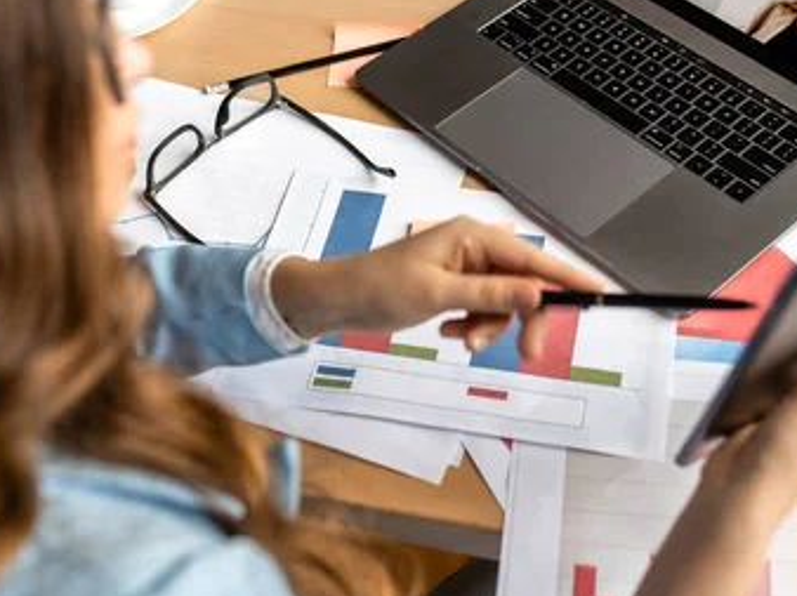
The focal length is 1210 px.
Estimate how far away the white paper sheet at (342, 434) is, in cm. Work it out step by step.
Edges: (205, 373), (462, 459)
Physical size parallel to the image plane ≈ 17.5 cm
Size in the image = √((462 − 205)² + (459 − 373)²) = 271 px
Depth = focal length × physical size ÷ size in the image = 1210 × 17.5 ÷ 271 = 78.1 cm
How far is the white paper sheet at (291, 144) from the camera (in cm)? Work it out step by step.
Edges: (139, 159), (464, 179)
Physical size parallel to the image plane ≈ 25.6 cm
Size in the image = √((464 − 139)² + (179 − 159)²) = 326 px
Depth = focal length × physical size ÷ size in the image = 1210 × 25.6 ÷ 326 = 95.0 cm
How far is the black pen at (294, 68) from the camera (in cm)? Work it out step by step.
Edges: (206, 93), (407, 37)
Physical size parallel to the image plane ≈ 17.7 cm
Size in the image = √((407 − 206)² + (93 − 37)²) = 209 px
Depth = focal length × physical size ÷ size in the image = 1210 × 17.7 ÷ 209 = 102.5 cm
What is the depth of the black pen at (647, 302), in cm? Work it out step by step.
Edges: (540, 298), (755, 304)
Physical size parallel to the image plane ≈ 13.6 cm
Size in the image = √((755 − 540)² + (304 − 298)²) = 215 px
Depth = focal length × physical size ÷ size in the image = 1210 × 13.6 ÷ 215 = 76.5 cm
